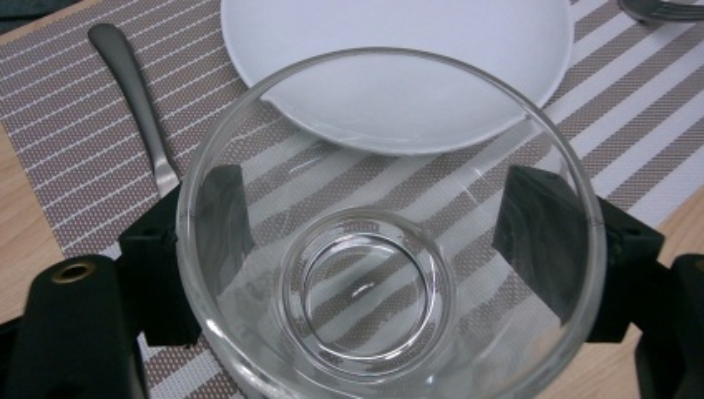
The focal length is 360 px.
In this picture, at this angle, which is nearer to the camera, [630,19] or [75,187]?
[75,187]

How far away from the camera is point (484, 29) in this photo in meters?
0.22

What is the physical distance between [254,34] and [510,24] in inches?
6.00

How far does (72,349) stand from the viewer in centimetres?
5.2

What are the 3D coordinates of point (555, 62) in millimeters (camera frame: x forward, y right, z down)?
(197, 112, -76)

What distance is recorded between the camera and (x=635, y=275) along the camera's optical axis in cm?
7.3

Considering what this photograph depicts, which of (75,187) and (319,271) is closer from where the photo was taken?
(319,271)

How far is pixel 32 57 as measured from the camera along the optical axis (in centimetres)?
21.2

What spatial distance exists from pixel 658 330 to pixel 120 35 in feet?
0.89

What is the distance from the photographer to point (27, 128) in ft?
0.64

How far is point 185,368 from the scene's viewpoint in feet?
0.51

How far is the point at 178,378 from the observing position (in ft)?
0.51

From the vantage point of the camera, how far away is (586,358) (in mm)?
162

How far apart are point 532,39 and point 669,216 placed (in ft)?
0.40

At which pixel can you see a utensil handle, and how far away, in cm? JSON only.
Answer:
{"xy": [136, 100], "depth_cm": 19.5}

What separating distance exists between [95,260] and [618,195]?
0.738ft

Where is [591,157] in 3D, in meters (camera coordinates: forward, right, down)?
(0.196, 0.131, -0.023)

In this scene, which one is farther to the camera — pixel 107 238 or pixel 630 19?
pixel 630 19
